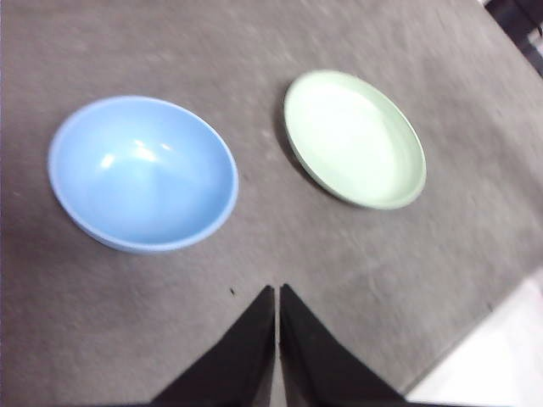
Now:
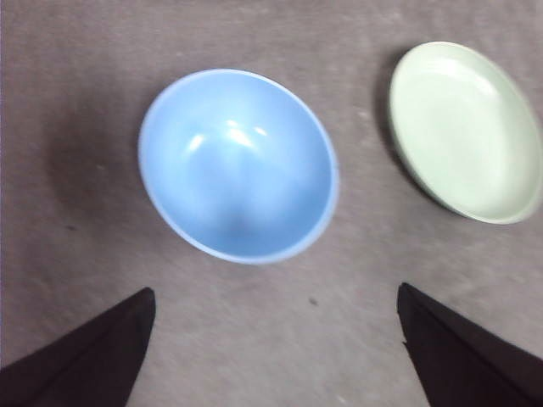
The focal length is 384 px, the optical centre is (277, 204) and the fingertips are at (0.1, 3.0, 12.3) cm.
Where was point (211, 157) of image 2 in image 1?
[122, 173]
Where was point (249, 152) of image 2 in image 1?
[157, 166]
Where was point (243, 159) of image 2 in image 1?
[152, 173]
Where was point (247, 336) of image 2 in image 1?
[169, 328]
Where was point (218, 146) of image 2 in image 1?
[128, 163]
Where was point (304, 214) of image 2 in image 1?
[211, 211]
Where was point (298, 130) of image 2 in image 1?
[200, 143]
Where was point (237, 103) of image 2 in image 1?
[143, 125]
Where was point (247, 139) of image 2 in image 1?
[154, 156]
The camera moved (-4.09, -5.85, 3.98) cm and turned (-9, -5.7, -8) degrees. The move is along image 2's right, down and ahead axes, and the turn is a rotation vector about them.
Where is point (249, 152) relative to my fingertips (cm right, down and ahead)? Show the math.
Match in image 1: (157, 166)
Lens distortion: small
Corrected for the turn = (157, 166) rotated by (9, 5.7, 8) degrees = (205, 92)
Shift in y = 92 - 152 = -60 px
Pixels from centre = 92 - 204 = -112 px
Depth = (focal length * move down - pixels from centre * move ahead) / shift = (384 * (-5.85) - (-112) * 3.98) / (-60) = (-2246.4 - (-445.76)) / (-60) = -1800.64 / (-60) = 30.0 cm
Right of the camera = (x - centre x) * depth / focal length = (249 - 277) * 30.0 / 384 = -2.2 cm
Down from the camera = (y - centre y) * depth / focal length = (152 - 204) * 30.0 / 384 = -4.1 cm
Offset = (right, down, depth) - fingertips = (-2.2, -4.1, 30.0) - (0.1, 3.0, 12.3) = (-2.3, -7.1, 17.7) cm
Would closing now pinch that exact spot? no
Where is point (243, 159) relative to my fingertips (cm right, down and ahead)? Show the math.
Match in image 1: (152, 173)
Lens distortion: small
Corrected for the turn = (152, 173) rotated by (9, 5.7, 8) degrees = (200, 98)
Shift in y = 98 - 159 = -61 px
Pixels from centre = 98 - 204 = -106 px
Depth = (focal length * move down - pixels from centre * move ahead) / shift = (384 * (-5.85) - (-106) * 3.98) / (-61) = (-2246.4 - (-421.88)) / (-61) = -1824.52 / (-61) = 29.9 cm
Right of the camera = (x - centre x) * depth / focal length = (243 - 277) * 29.9 / 384 = -2.6 cm
Down from the camera = (y - centre y) * depth / focal length = (159 - 204) * 29.9 / 384 = -3.5 cm
Offset = (right, down, depth) - fingertips = (-2.6, -3.5, 29.9) - (0.1, 3.0, 12.3) = (-2.7, -6.5, 17.6) cm
Would closing now pinch that exact spot? no
